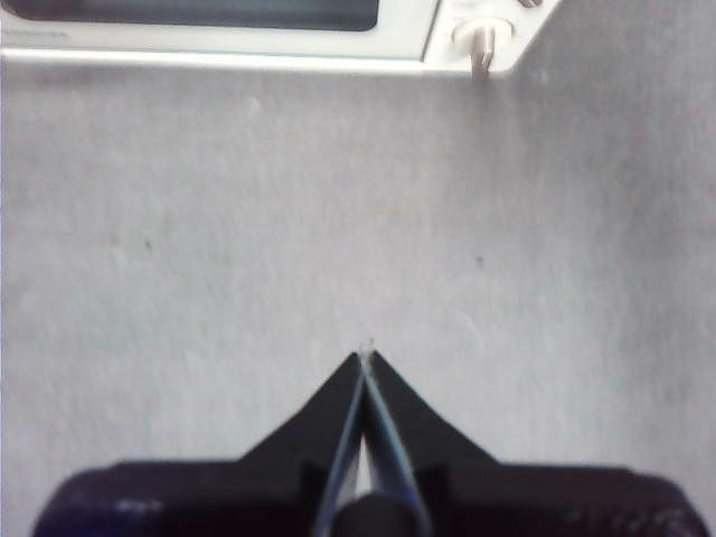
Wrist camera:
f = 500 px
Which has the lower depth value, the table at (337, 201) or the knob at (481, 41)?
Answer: I'd say the knob.
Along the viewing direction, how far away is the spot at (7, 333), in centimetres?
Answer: Close to 36.5 centimetres.
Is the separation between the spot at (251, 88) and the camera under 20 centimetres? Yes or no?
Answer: No
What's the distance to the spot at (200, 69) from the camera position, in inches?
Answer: Close to 15.1 inches.
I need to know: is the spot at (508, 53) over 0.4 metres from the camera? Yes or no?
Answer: No
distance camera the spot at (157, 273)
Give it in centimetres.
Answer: Roughly 37.3 centimetres.
